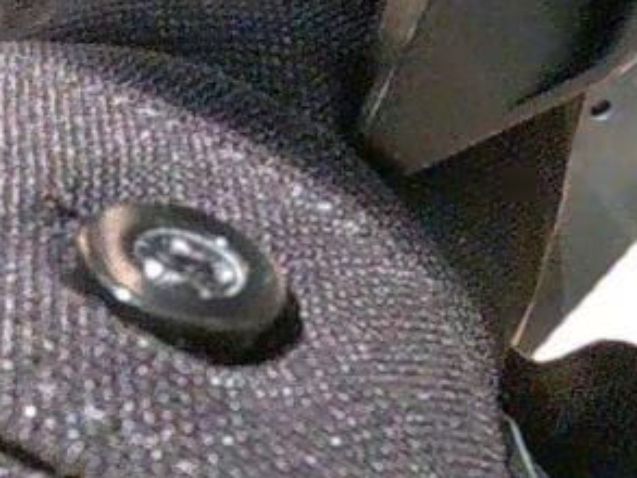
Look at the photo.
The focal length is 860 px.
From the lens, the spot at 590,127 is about forty-two centimetres away.
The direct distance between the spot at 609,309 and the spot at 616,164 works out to nine centimetres.
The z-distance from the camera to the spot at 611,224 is forty-five centimetres.
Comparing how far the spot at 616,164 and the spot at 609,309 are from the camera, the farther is the spot at 616,164.
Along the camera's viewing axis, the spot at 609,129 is forty-two centimetres out.
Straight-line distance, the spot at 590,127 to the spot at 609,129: one centimetre.
